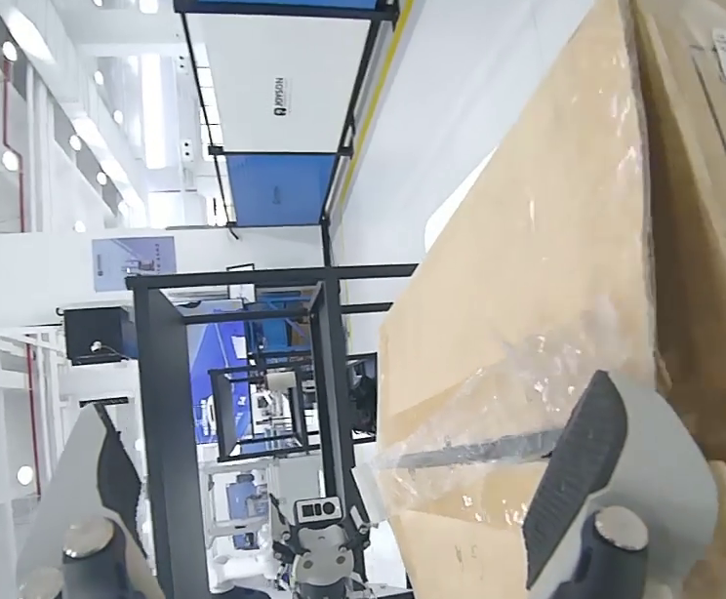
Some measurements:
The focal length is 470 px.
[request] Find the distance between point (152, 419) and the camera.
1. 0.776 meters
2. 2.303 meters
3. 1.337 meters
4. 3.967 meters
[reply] 1
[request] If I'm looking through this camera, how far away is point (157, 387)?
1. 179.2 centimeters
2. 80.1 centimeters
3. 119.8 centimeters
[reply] 2
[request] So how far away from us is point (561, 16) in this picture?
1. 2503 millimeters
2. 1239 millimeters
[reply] 2
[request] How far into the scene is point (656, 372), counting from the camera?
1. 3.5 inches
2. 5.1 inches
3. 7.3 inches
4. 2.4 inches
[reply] 1
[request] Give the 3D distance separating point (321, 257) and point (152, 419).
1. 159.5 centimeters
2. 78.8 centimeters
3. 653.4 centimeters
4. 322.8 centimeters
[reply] 4
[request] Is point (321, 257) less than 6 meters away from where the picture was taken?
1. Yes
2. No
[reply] 1
